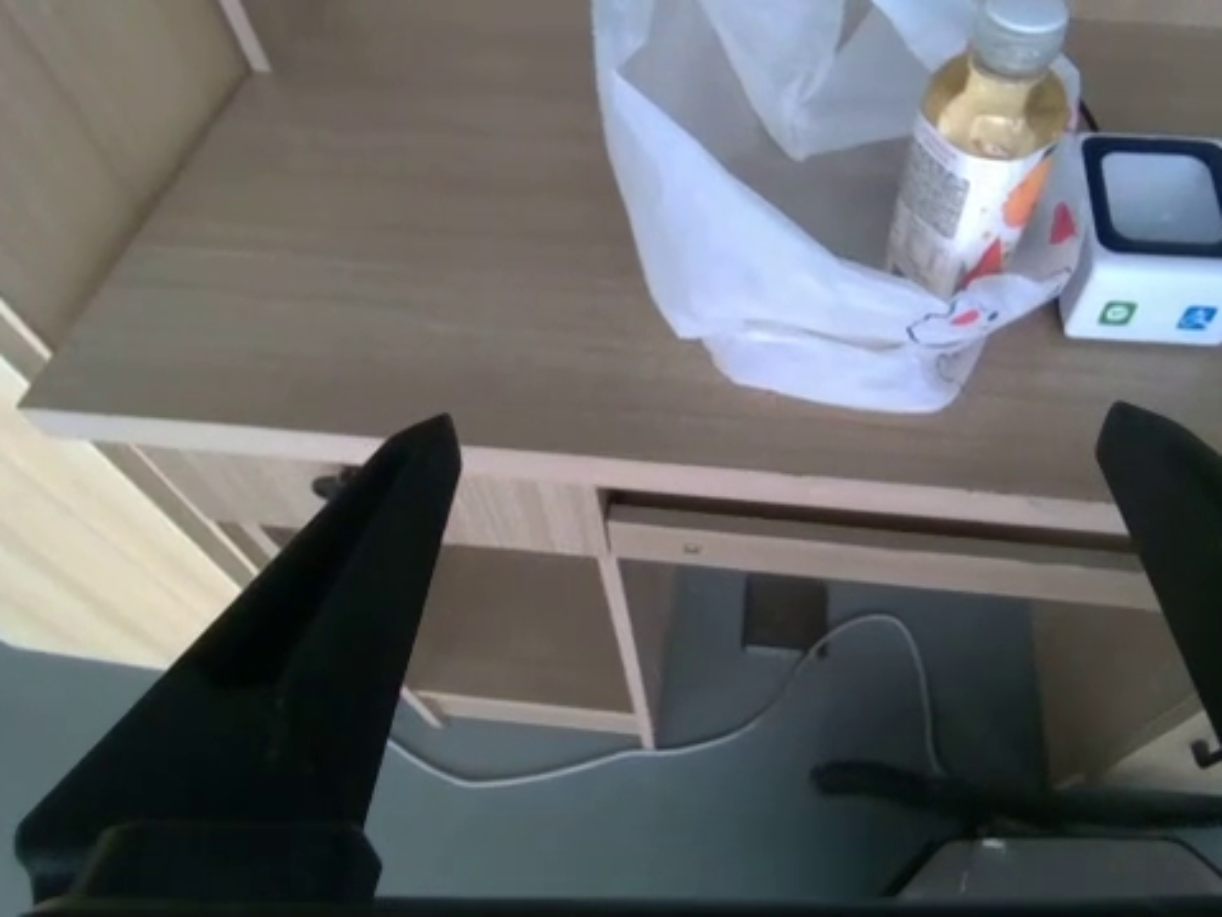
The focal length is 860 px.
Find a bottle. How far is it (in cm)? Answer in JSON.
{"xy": [994, 115], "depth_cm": 38.7}
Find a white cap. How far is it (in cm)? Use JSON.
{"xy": [1017, 39], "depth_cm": 36.1}
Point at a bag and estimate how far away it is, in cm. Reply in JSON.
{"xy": [762, 92], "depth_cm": 54.6}
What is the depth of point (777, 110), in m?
0.549
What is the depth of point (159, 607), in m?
0.834
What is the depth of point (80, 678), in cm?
111.4
